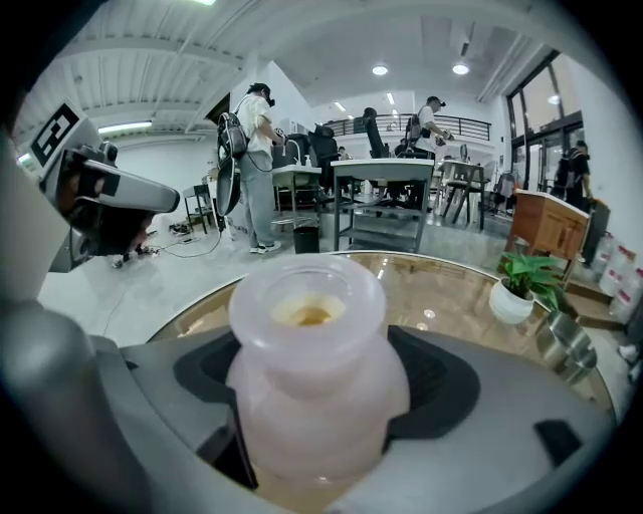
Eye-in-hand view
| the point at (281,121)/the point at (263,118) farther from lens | The point at (281,121). |
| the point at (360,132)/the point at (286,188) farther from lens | The point at (360,132). |
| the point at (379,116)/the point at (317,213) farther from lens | The point at (379,116). |
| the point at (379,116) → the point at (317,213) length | 681 centimeters. |
